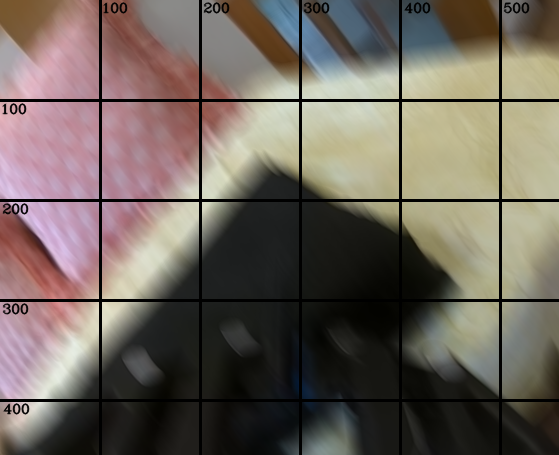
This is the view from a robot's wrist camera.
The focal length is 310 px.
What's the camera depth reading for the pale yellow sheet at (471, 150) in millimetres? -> 136 millimeters
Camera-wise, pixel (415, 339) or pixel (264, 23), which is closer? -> pixel (415, 339)
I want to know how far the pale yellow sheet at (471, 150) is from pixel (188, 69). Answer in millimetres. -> 494 millimeters
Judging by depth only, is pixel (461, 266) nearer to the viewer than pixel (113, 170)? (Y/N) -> Y
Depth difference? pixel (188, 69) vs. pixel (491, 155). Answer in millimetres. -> 359 millimeters
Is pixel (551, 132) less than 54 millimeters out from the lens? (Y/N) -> N
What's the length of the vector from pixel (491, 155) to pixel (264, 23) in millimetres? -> 675 millimeters
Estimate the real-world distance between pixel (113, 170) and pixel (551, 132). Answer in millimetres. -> 501 millimeters
